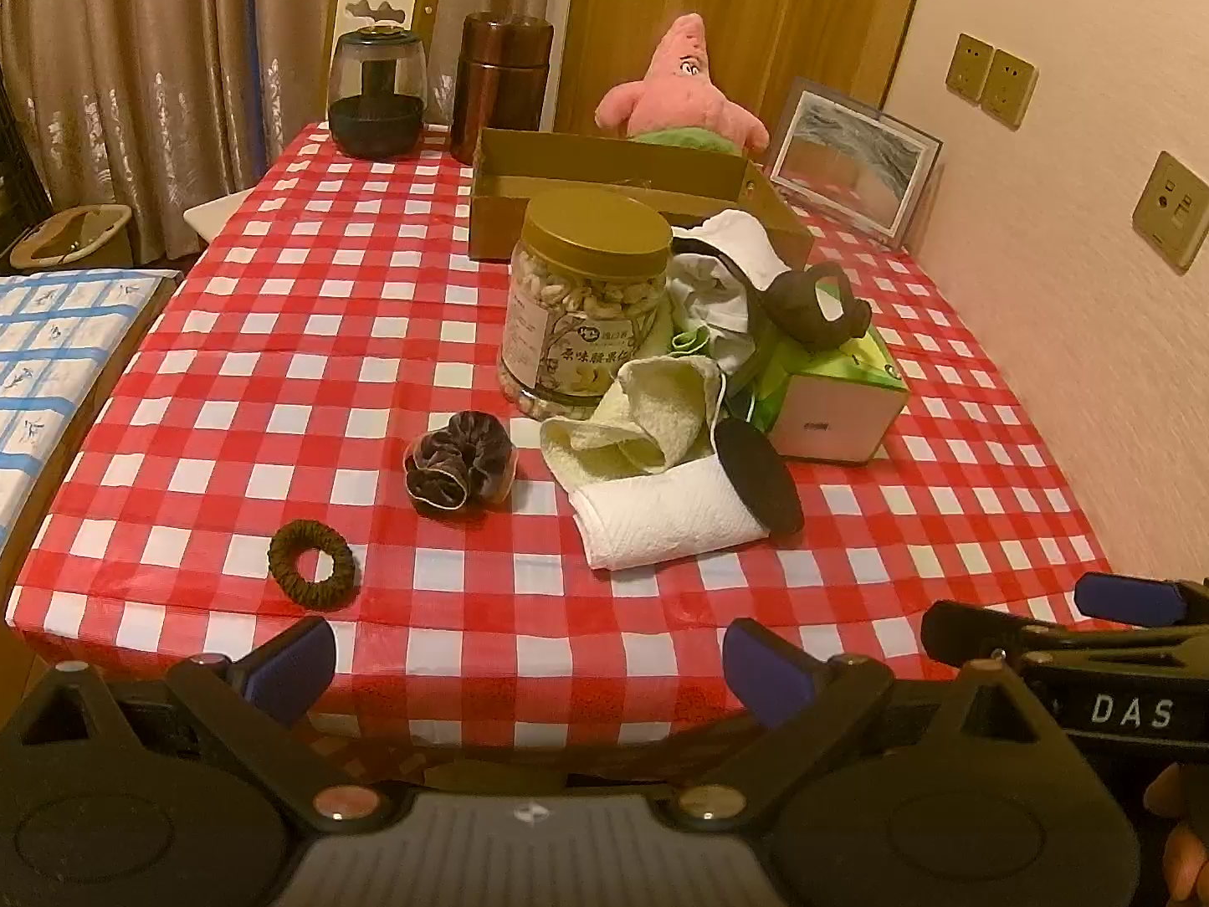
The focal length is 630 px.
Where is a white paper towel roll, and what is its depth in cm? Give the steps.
Pixel: (688, 510)
Edges: (658, 474), (678, 557)
Apparent span = √((678 − 658)² + (557 − 474)²) = 85 px
Real span ≈ 5.0 cm
Depth = focal length × real span / apparent span = 630 × 5.0 / 85 = 37.1 cm
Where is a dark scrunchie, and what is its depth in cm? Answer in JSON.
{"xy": [302, 536], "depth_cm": 32.6}
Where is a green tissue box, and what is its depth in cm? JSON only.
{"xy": [832, 404], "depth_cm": 37.5}
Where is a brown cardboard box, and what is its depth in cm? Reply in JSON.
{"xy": [678, 181], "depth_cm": 69.4}
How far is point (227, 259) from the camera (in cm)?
51.4
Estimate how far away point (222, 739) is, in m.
0.07
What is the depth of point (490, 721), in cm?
29.5
